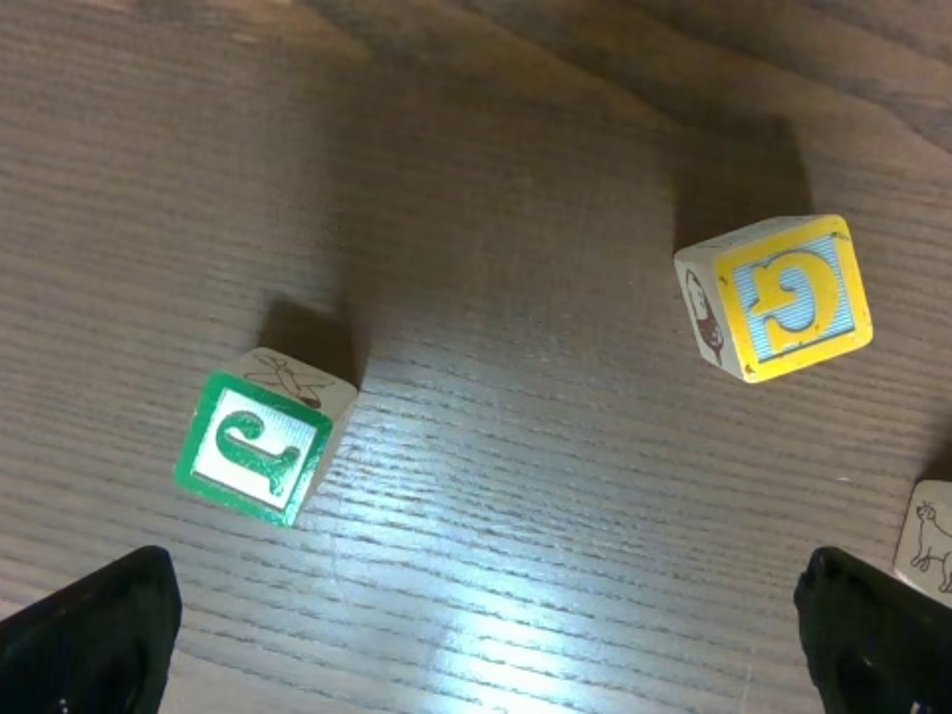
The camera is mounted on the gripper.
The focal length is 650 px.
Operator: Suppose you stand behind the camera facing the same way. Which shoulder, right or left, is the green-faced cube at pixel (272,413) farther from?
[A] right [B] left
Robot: [A]
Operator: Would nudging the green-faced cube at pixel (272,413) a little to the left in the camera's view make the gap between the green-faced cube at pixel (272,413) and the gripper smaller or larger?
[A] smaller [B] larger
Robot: [B]
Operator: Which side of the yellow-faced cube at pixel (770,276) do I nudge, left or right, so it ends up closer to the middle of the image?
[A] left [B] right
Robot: [B]
